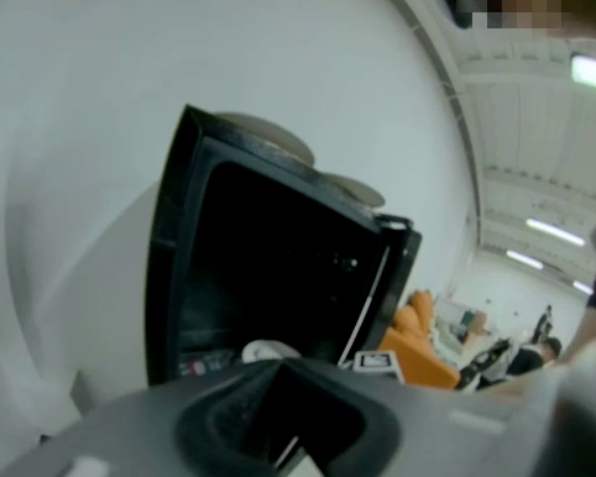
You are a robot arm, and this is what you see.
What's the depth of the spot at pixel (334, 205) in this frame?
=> About 22.8 cm.
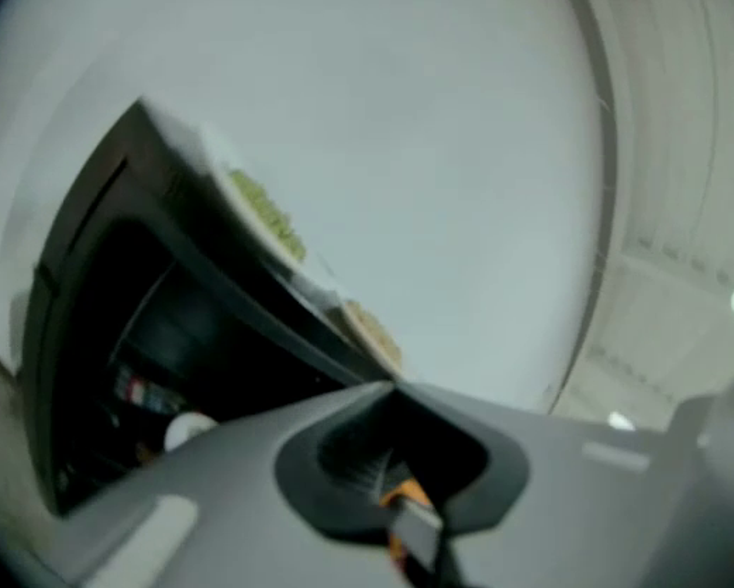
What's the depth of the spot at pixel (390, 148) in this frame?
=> About 40.9 cm.
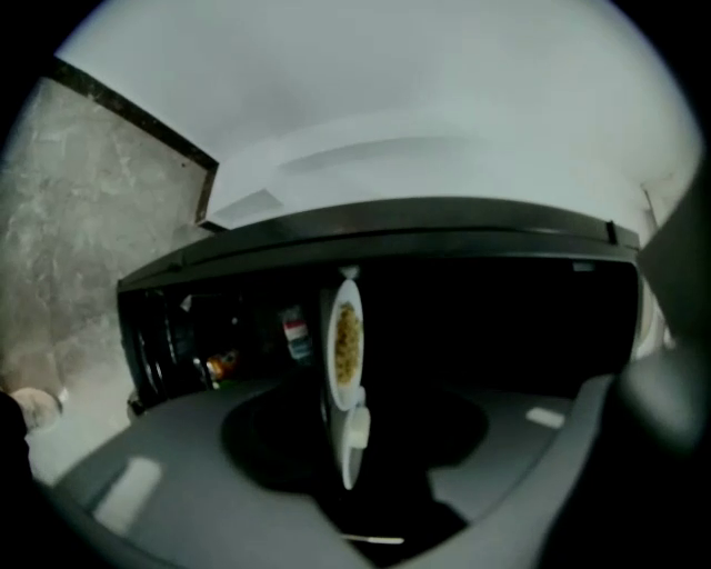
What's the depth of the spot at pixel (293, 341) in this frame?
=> About 35.3 cm.
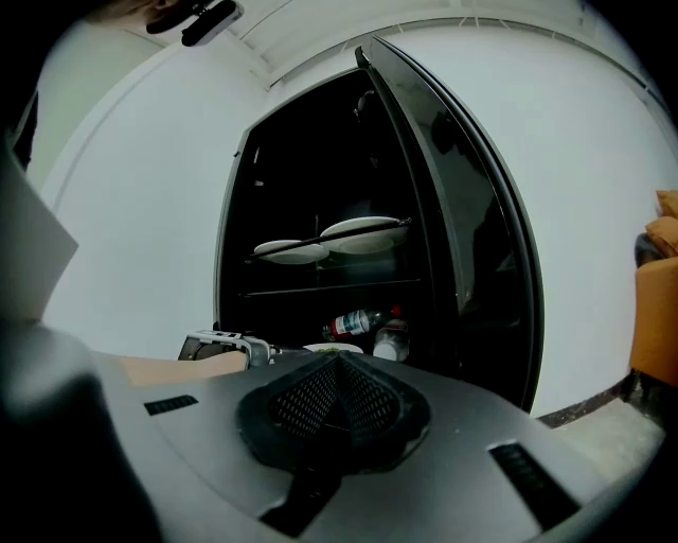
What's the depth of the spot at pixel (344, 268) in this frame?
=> About 45.0 cm.
